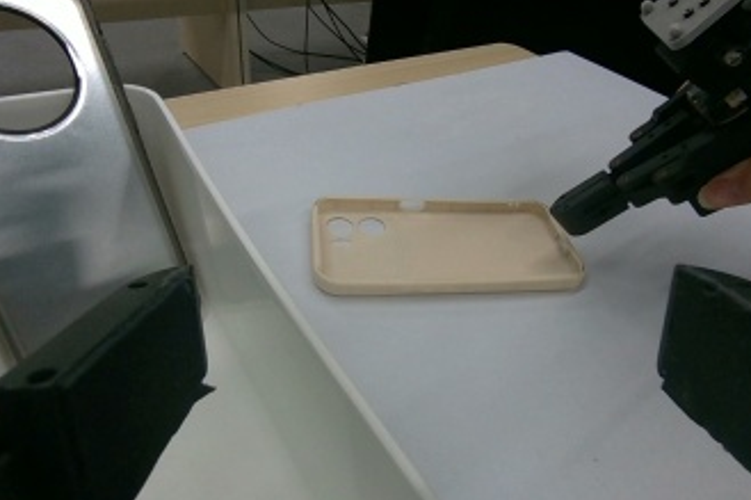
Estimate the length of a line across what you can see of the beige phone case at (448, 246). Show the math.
Real size ≈ 17.2 cm
Edges: (313, 246), (571, 246)
Apparent size = 571 - 313 = 258 px
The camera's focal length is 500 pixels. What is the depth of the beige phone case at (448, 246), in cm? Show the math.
Depth = focal length × real size / apparent size = 500 × 17.2 / 258 = 33.3 cm
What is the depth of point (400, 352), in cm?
25.7
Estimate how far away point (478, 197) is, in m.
0.371
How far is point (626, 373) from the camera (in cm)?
26.6
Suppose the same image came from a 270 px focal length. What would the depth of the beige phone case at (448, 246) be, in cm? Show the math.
Depth = focal length × real size / apparent size = 270 × 17.2 / 258 = 18.0 cm
